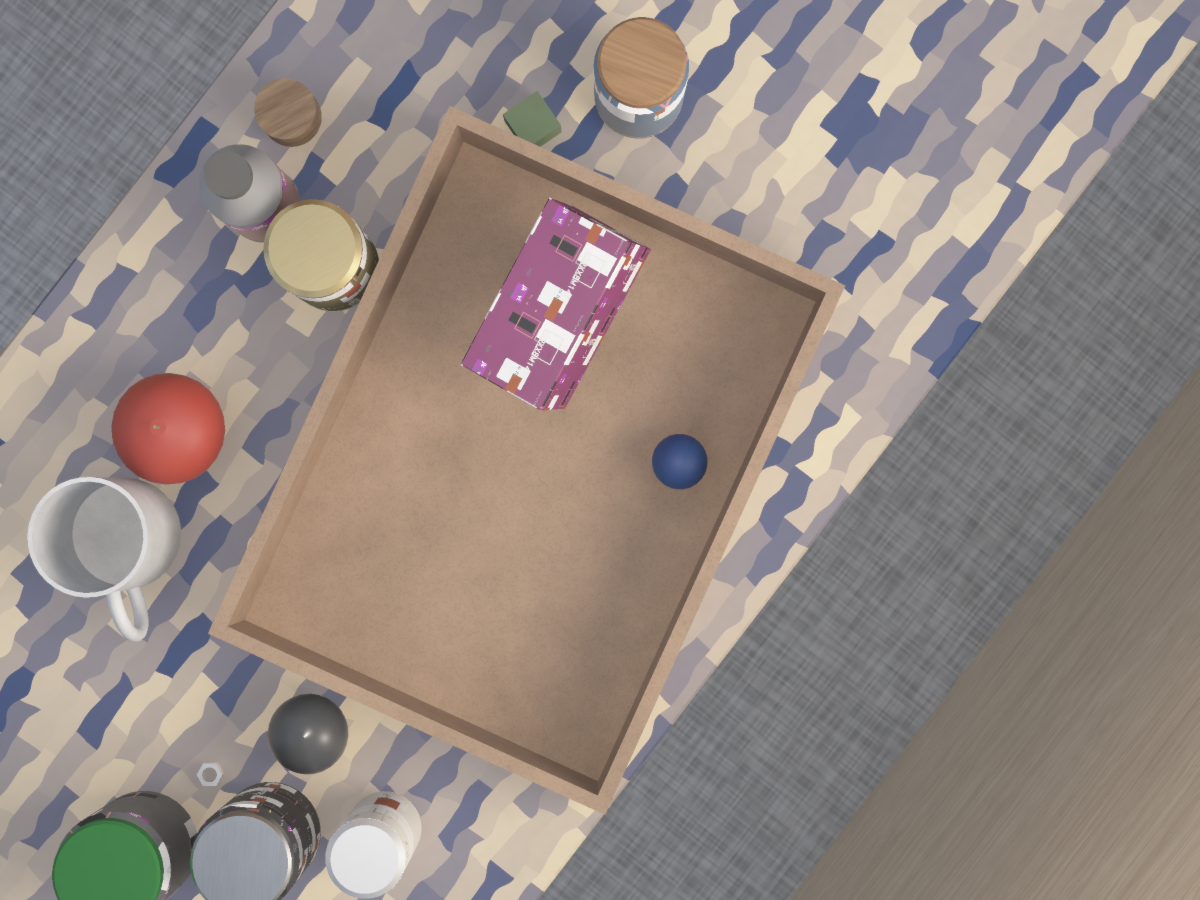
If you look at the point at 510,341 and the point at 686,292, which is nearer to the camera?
the point at 510,341

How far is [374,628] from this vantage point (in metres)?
1.538

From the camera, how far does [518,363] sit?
4.646 feet

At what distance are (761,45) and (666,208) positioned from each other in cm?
16.5

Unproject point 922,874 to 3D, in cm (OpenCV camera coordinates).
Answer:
(30.3, 39.9, 200.4)

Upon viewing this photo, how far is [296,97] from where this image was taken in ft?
4.967

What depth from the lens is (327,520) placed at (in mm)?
1539

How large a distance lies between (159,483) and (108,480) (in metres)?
0.071

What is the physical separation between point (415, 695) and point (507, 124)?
417mm

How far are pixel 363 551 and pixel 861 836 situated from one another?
994mm

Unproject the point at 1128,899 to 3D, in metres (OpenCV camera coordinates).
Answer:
(0.364, 0.310, 1.469)

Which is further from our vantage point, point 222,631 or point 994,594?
point 994,594

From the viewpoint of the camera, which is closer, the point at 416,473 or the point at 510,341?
the point at 510,341

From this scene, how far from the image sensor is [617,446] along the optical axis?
5.052 feet

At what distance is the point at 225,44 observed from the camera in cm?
247.4

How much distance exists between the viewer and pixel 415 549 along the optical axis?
153.9cm

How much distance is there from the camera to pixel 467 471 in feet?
5.051

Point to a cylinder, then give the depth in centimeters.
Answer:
(287, 112), 151.4 centimeters
